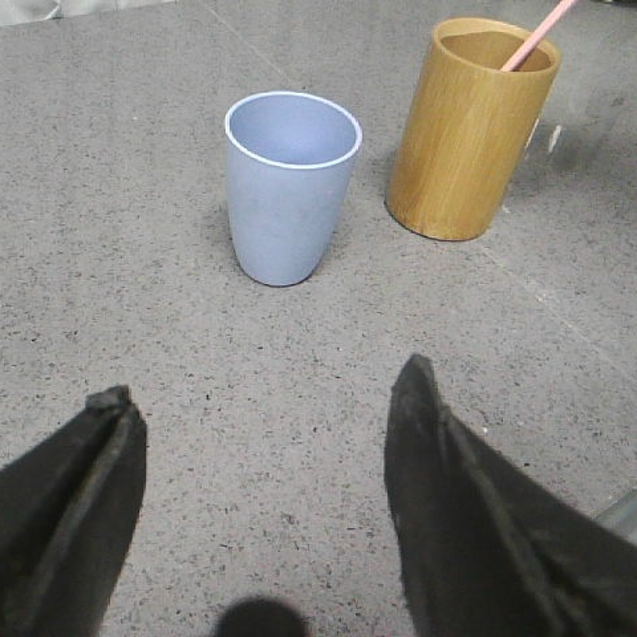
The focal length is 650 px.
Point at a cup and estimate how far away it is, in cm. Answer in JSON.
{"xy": [293, 142], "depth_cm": 41.4}
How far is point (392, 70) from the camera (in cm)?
65.7
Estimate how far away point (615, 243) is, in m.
0.495
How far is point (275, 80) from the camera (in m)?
0.622
